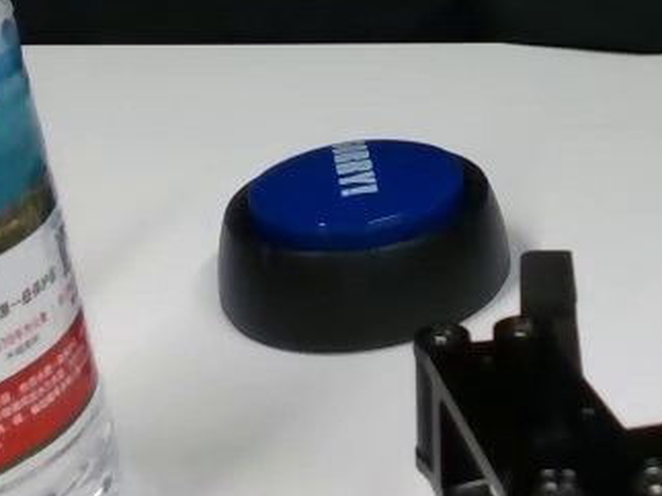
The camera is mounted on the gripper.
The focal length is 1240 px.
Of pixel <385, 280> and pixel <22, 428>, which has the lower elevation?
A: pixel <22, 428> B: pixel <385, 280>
B: pixel <385, 280>
